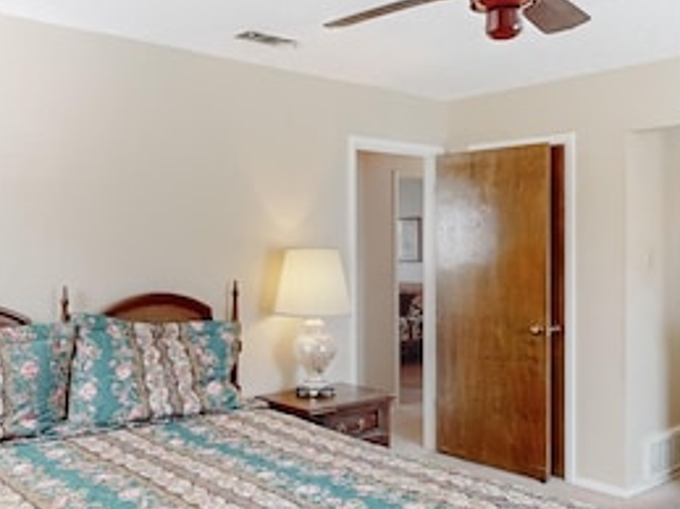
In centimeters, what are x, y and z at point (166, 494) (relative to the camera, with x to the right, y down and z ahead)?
(-53, 73, 224)

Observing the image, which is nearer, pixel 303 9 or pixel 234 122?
pixel 303 9

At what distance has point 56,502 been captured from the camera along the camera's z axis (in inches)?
84.0

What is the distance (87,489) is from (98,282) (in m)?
1.39

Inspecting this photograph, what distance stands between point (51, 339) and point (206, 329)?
2.46 feet

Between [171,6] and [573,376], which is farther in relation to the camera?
[573,376]

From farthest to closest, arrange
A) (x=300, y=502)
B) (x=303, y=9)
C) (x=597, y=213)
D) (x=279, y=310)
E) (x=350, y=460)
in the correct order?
(x=597, y=213)
(x=279, y=310)
(x=303, y=9)
(x=350, y=460)
(x=300, y=502)

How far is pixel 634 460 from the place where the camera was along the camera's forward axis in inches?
184

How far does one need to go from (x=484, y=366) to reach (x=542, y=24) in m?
2.81

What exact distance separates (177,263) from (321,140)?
125 cm

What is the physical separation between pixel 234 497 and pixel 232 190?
2.11 metres

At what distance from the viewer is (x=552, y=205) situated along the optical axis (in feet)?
15.5

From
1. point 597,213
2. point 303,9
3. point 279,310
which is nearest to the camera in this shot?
point 303,9

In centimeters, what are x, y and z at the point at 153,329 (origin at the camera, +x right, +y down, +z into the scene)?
(-84, 33, 328)

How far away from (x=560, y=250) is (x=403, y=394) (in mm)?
2826

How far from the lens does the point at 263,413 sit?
3.37m

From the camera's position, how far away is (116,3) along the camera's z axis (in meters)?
3.09

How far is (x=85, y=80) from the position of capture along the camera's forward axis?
3413mm

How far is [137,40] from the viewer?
3.62m

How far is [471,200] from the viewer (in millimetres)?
5038

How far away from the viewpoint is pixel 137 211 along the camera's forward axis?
362 centimetres

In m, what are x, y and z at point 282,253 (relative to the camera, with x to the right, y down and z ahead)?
(-0.35, -0.01, 4.28)
